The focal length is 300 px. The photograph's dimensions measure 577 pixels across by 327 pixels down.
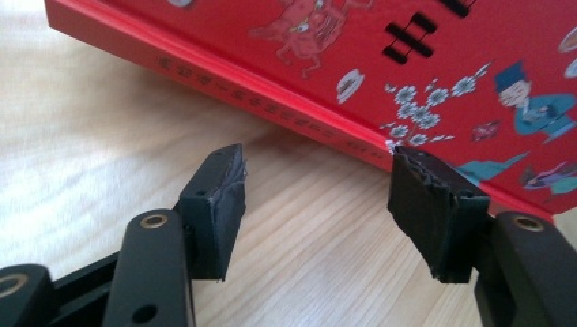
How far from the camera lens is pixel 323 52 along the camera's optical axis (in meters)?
0.103

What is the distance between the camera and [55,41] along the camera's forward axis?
0.373ft

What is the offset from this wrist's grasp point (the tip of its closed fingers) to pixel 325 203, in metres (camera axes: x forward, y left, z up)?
(0.039, -0.009, -0.018)

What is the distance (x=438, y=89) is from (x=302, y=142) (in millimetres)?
71

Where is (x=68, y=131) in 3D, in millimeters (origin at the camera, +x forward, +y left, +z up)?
(105, 79, 11)

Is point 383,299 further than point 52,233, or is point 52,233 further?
point 383,299

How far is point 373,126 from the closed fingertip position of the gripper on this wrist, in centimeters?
3.6

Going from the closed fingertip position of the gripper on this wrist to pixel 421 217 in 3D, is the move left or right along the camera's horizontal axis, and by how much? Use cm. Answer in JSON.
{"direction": "right", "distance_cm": 2.4}

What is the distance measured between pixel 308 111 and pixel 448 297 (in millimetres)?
139

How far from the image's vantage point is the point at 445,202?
66 millimetres

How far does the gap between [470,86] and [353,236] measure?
3.37 inches

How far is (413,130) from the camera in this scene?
124 mm

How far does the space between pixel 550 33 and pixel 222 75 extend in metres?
0.111

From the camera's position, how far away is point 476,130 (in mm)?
127

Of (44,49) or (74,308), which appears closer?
(74,308)

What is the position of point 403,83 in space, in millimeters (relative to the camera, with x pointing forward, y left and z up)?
(103, -40, 28)

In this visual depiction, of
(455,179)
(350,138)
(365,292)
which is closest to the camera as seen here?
(455,179)

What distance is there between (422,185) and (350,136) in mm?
50

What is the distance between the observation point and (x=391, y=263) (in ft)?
0.515

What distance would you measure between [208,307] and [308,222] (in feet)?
0.186

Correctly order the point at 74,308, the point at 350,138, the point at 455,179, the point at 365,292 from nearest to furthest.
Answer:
the point at 74,308
the point at 455,179
the point at 350,138
the point at 365,292

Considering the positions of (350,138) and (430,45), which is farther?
(350,138)

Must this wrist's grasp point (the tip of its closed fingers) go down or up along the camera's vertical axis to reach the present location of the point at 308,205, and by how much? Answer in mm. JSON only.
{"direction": "down", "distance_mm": 18}

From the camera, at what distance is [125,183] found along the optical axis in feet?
0.355

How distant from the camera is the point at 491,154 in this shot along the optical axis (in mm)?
137

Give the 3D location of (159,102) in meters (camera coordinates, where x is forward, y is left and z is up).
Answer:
(0.126, 0.055, 0.026)

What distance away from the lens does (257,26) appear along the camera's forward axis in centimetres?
10.0
